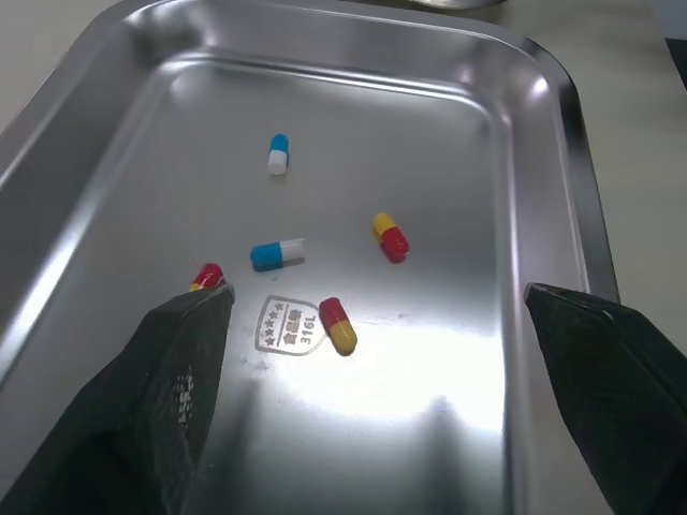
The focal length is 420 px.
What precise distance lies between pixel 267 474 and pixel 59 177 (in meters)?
0.13

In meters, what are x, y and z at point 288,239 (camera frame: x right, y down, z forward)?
(-0.022, -0.007, 0.163)

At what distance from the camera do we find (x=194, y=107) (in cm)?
19.5

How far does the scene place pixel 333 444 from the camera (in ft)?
0.41

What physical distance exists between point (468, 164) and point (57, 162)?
162 mm

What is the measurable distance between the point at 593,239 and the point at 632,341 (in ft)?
0.27

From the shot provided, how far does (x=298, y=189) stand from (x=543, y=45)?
0.17 metres

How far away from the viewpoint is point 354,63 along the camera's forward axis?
203 mm

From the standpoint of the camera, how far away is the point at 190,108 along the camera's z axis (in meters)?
0.20

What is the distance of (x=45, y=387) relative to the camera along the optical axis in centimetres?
13.0

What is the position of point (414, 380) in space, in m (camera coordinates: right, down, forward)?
(0.022, 0.040, 0.137)

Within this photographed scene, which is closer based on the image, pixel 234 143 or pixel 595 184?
pixel 595 184

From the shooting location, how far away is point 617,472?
6.9 centimetres

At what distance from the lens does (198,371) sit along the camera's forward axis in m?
0.08

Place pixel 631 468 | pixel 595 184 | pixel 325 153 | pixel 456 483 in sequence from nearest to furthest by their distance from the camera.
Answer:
pixel 631 468, pixel 456 483, pixel 595 184, pixel 325 153

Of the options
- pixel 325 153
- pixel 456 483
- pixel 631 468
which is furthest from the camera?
pixel 325 153

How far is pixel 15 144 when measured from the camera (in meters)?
0.14

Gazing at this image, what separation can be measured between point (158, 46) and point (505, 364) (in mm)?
200

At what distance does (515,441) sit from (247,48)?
201 mm

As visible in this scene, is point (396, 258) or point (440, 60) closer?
point (396, 258)

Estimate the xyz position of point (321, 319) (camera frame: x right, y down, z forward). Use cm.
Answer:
(-0.9, 2.1, 14.6)

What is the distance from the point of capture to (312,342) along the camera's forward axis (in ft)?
0.47

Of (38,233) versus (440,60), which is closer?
(38,233)
